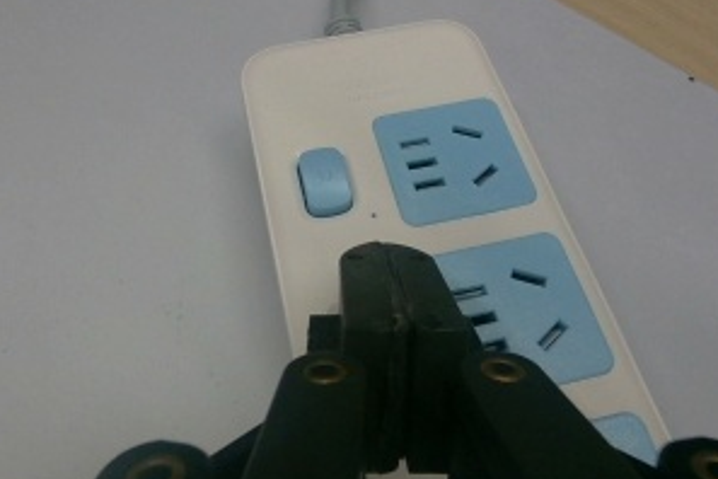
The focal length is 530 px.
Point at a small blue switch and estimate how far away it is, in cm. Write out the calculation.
Pixel: (322, 172)
Opposite edges: (300, 187), (348, 177)
Size in pixels = √((348 − 300)² + (187 − 177)²) = 49 px
True size ≈ 1.2 cm
Depth = focal length × true size / size in pixels = 530 × 1.2 / 49 = 13.0 cm
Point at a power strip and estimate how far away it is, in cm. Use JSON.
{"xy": [397, 163], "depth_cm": 13.1}
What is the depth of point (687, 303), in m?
0.15
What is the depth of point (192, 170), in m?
0.17
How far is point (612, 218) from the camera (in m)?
0.16
